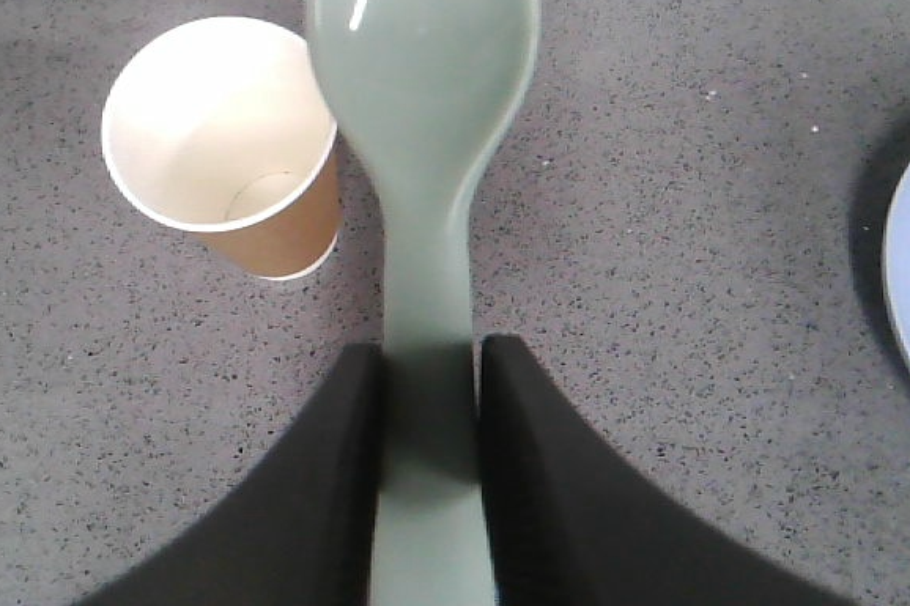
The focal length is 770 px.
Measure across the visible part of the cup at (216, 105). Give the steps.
Physical size ≈ 9.6 cm
Edges: (212, 17), (225, 255)
Apparent size = √((225 − 212)² + (255 − 17)²) = 238 px
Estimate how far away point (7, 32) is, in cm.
46.0
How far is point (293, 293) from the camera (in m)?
0.401
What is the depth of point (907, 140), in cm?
42.7
